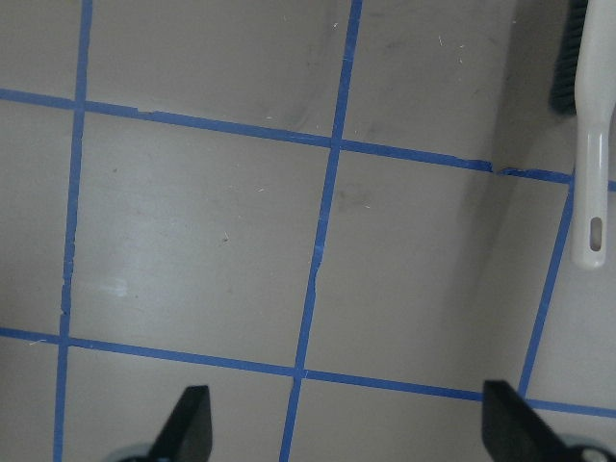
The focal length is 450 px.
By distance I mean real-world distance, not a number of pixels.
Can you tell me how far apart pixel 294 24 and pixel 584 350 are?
441 millimetres

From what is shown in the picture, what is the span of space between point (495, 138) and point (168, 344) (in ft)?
1.262

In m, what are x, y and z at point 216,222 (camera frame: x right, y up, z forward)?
(-0.092, 0.010, 0.439)

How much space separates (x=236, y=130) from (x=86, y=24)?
16.4 centimetres

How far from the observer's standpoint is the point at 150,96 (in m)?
0.417

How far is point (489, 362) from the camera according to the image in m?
0.469

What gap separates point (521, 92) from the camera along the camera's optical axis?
0.420 metres

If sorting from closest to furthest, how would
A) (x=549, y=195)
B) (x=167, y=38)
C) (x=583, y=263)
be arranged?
(x=583, y=263)
(x=167, y=38)
(x=549, y=195)

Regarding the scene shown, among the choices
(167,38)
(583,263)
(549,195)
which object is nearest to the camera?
(583,263)

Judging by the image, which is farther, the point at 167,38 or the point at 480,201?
the point at 480,201

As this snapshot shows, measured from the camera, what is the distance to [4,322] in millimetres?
457

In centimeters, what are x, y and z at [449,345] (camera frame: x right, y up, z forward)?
(14.5, -11.7, 46.5)

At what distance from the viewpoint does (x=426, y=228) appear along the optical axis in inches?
17.41

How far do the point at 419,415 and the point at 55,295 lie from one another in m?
0.399

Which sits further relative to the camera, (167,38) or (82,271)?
(82,271)

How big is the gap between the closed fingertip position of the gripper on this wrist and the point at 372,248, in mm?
292

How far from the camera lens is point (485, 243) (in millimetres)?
446

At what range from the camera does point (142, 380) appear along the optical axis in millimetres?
469

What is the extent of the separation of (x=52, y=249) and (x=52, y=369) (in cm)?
12.9

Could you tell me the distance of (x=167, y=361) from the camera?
0.465 m

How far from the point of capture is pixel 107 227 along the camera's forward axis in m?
0.439

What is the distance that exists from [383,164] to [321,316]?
6.49 inches

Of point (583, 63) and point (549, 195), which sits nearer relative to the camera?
point (583, 63)

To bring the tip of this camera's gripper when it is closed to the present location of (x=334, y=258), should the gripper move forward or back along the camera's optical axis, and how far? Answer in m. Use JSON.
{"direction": "forward", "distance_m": 0.286}

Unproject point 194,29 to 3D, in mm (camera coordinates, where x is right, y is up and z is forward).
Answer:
(-104, 186, 407)

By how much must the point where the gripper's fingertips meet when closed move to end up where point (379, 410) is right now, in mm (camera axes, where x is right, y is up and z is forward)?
(63, -133, 317)

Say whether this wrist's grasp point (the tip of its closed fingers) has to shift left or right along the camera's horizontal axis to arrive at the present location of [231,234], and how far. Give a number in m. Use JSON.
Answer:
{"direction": "left", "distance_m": 0.089}
